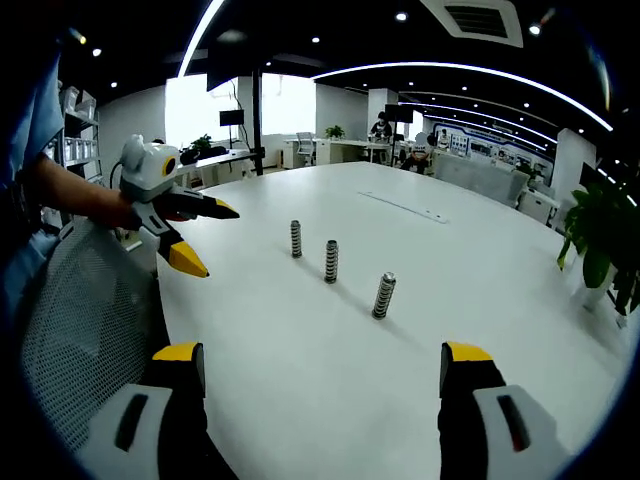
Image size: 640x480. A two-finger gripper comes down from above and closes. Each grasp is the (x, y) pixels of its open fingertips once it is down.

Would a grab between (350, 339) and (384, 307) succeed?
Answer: No

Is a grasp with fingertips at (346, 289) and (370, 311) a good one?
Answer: No

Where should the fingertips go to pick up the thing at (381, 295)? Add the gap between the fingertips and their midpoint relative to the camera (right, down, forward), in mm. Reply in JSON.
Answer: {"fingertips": [[367, 294], [399, 303]], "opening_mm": 36, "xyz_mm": [64, 55, 216]}

